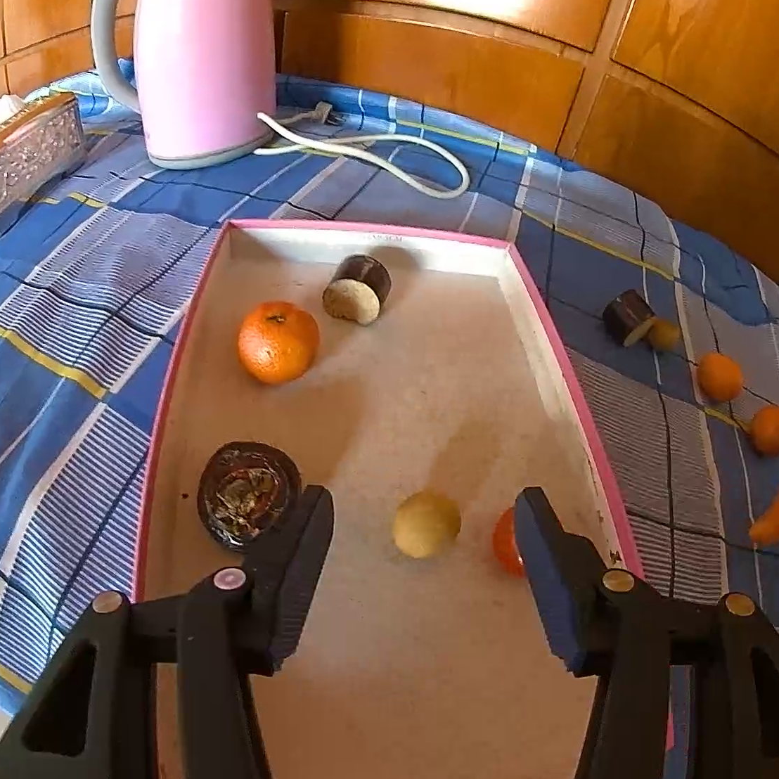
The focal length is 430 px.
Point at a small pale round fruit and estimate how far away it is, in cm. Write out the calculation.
Position in the image: (427, 523)
Endpoints: (395, 515), (458, 535)
Size in the image = √((458 − 395)² + (535 − 515)²) = 66 px
Real size ≈ 2.5 cm
Distance from the camera = focal length × real size ÷ size in the image = 430 × 2.5 ÷ 66 = 16.3 cm
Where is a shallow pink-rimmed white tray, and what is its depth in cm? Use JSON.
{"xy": [472, 361], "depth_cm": 23.9}
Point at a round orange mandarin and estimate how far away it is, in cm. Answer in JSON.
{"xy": [278, 342], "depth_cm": 18.2}
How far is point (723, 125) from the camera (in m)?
0.350
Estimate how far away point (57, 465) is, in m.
0.148
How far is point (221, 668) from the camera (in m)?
0.051
